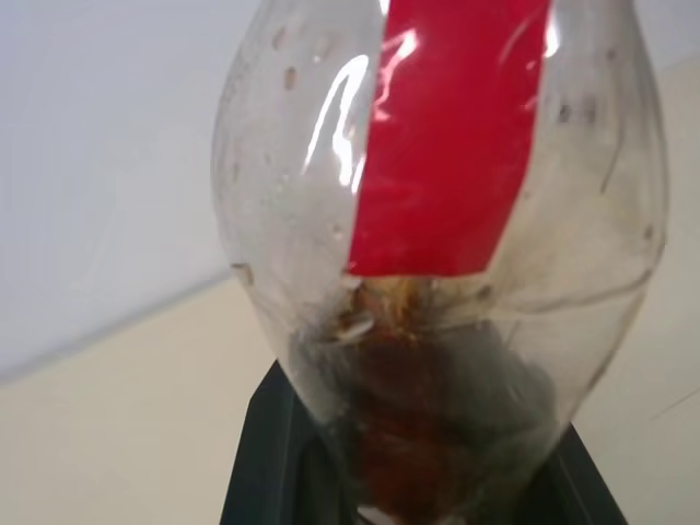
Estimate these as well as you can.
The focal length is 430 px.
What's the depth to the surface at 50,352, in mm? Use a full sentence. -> The distance from the camera to the surface at 50,352 is 472 mm.
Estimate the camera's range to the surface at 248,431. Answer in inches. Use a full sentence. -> The camera sees the surface at 248,431 at a depth of 2.6 in.
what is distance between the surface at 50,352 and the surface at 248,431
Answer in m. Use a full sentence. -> The surface at 248,431 lies at a distance from the surface at 50,352 of about 0.517 m.
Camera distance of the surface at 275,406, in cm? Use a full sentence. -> The camera is separated from the surface at 275,406 by 6.7 cm.
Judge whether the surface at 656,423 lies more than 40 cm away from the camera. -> No.
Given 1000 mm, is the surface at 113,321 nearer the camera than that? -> Yes.
